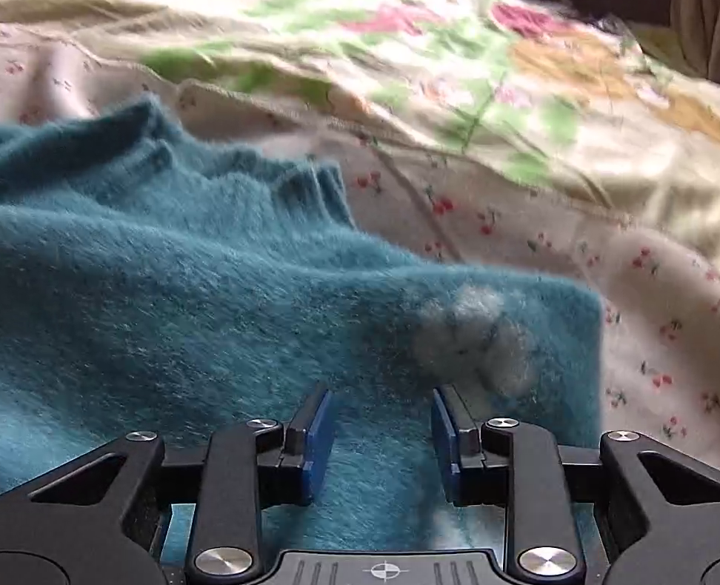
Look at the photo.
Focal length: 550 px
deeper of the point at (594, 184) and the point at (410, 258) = The point at (594, 184)
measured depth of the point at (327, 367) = 17.3 cm
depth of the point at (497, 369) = 17.5 cm
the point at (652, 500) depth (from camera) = 6.3 cm
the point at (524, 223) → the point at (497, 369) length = 13.0 cm
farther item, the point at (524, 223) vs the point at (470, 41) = The point at (470, 41)
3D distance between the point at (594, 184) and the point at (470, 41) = 27.8 cm
